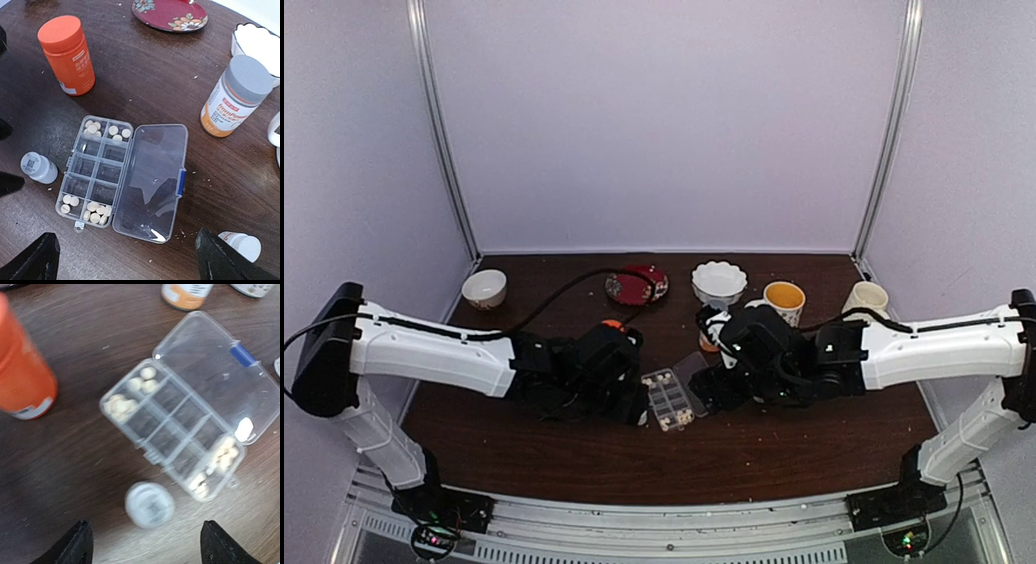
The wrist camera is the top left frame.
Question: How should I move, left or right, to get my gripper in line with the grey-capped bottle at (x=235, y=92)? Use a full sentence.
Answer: Measured against the claw, the grey-capped bottle at (x=235, y=92) lies right.

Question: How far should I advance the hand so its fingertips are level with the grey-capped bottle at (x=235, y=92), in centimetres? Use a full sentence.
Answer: Looking down the gripper's axis, the fingertips are behind the grey-capped bottle at (x=235, y=92) by 10.8 cm.

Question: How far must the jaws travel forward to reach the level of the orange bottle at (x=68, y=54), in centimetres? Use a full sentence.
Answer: Counting only the direction the gripper points, the orange bottle at (x=68, y=54) is ahead of the jaw tips by 16.1 cm.

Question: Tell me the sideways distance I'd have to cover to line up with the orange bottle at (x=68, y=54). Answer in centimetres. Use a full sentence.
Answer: To be in line with the orange bottle at (x=68, y=54), the fingertips should slide 6.5 cm to the left.

